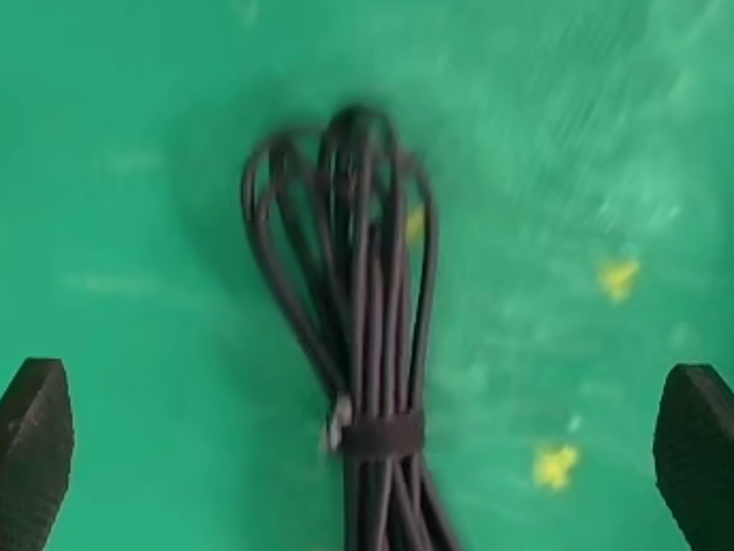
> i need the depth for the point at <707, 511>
14.0 centimeters.
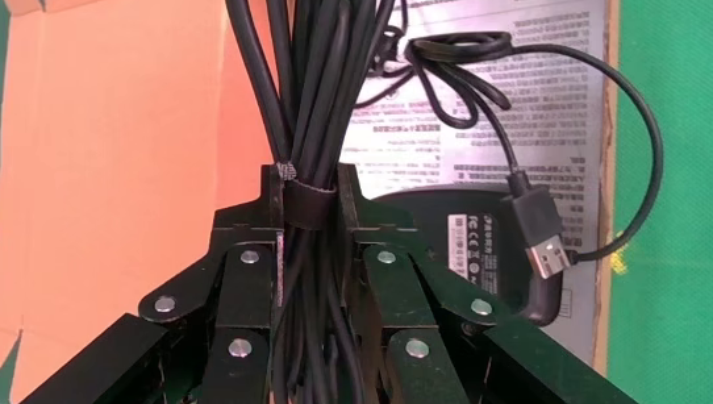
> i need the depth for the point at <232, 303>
10.6 centimeters.
